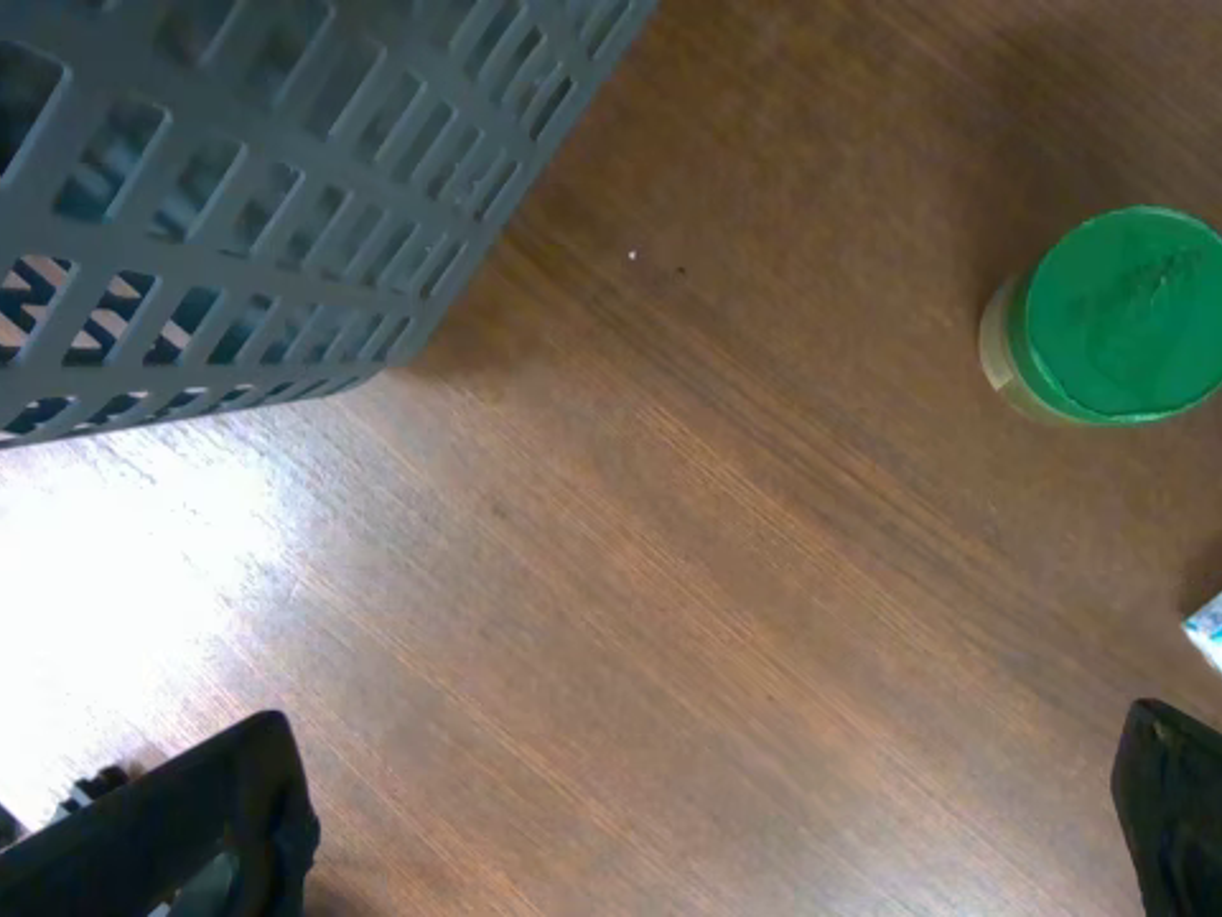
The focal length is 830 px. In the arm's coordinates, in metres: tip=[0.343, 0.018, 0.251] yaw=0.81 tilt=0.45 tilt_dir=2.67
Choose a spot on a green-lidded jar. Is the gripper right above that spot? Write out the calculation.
Green-lidded jar: pixel (1111, 332)
Going straight down, the gripper lands at: (798, 527)
Offset right in the picture ≈ 0.098 m
Offset up in the picture ≈ 0.071 m
Picture right, in the arm's axes = (cos(yaw), sin(yaw)) = (cos(0.81), sin(0.81)) = (0.689, 0.724)
Picture up, in the arm's axes = (-sin(yaw), cos(yaw)) = (-0.724, 0.689)
Move = offset right * picture right + offset up * picture up = 0.098 * (0.689, 0.724) + 0.071 * (-0.724, 0.689) = (0.016, 0.120) m
Target = tip + move = (0.343, 0.018) + (0.016, 0.120) = (0.359, 0.138) m
Length of the move = sqrt(0.016^2 + 0.120^2) = 0.121 m
Lined up (within 0.02 m)? 0.121 >= 0.02, so no
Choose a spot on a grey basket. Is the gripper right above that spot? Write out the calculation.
Grey basket: pixel (217, 177)
Going straight down, the gripper lands at: (798, 527)
Offset right in the picture ≈ -0.123 m
Offset up in the picture ≈ 0.094 m
Picture right, in the arm's axes = (cos(yaw), sin(yaw)) = (cos(0.81), sin(0.81)) = (0.689, 0.724)
Picture up, in the arm's axes = (-sin(yaw), cos(yaw)) = (-0.724, 0.689)
Move = offset right * picture right + offset up * picture up = -0.123 * (0.689, 0.724) + 0.094 * (-0.724, 0.689) = (-0.153, -0.024) m
Target = tip + move = (0.343, 0.018) + (-0.153, -0.024) = (0.190, -0.006) m
Length of the move = sqrt((-0.153)^2 + (-0.024)^2) = 0.155 m
Lined up (within 0.02 m)? 0.155 >= 0.02, so no
